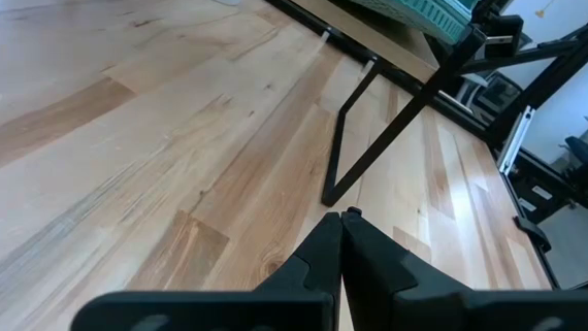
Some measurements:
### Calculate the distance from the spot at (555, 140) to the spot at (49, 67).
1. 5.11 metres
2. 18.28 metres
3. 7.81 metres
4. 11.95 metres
1

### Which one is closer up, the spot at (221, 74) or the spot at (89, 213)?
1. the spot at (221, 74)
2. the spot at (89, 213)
2

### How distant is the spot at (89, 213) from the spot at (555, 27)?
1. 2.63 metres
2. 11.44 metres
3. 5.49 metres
3

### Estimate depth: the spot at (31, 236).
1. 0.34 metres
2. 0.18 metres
2

